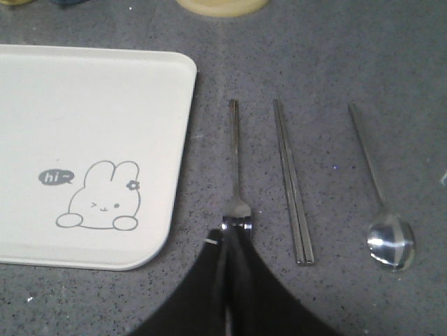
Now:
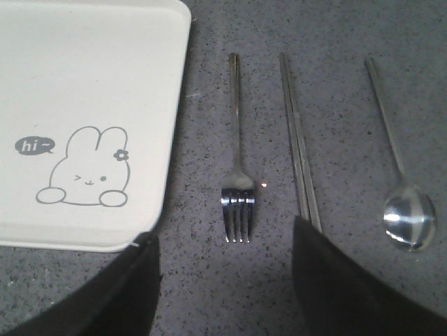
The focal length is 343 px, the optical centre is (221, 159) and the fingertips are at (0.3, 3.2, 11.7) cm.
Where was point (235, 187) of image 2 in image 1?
[234, 213]
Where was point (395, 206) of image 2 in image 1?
[378, 231]
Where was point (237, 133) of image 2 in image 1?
[236, 167]
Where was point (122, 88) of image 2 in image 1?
[135, 128]
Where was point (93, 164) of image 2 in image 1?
[108, 193]
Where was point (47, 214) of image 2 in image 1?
[66, 237]
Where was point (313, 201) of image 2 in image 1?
[304, 226]
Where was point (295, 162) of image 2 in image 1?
[287, 191]
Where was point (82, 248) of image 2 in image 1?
[96, 267]
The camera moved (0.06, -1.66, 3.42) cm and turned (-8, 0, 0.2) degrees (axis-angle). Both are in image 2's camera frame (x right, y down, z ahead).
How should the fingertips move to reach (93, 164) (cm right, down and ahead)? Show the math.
In image 1: (108, 193)
Lens distortion: small
With the camera's turn undone = (108, 193) rotated by (8, 0, -0.2) degrees = (109, 145)
Disparity in y = 145 − 164 = -19 px
Pixels from centre = 145 − 159 = -14 px
Depth = (focal length × move down − pixels from centre × move ahead) ÷ disparity = (343 × (-1.66) − (-14) × 3.42) ÷ (-19) = (-569.38 − (-47.88)) ÷ (-19) = -521.5 ÷ (-19) = 27.4 cm
Right of the camera ≈ -10.1 cm
Down from the camera ≈ 0.3 cm
From the fingertips = (right, down, depth) − fingertips = (-10.1, 0.3, 27.4) − (0.3, 3.2, 11.7) = (-10.4, -2.9, 15.7) cm
If I closed now, would that point be between the fingertips? no
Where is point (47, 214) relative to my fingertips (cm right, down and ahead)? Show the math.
In image 1: (66, 237)
Lens distortion: small
With the camera's turn undone = (66, 237) rotated by (8, 0, -0.2) degrees = (70, 188)
Disparity in y = 188 − 214 = -26 px
Pixels from centre = 188 − 159 = 29 px
Depth = (focal length × move down − pixels from centre × move ahead) ÷ disparity = (343 × (-1.66) − 29 × 3.42) ÷ (-26) = (-569.38 − 99.18) ÷ (-26) = -668.56 ÷ (-26) = 25.7 cm
Right of the camera ≈ -12.9 cm
Down from the camera ≈ 4.0 cm
From the fingertips = (right, down, depth) − fingertips = (-12.9, 4.0, 25.7) − (0.3, 3.2, 11.7) = (-13.2, 0.8, 14.0) cm
If I closed now, would that point be between the fingertips? no
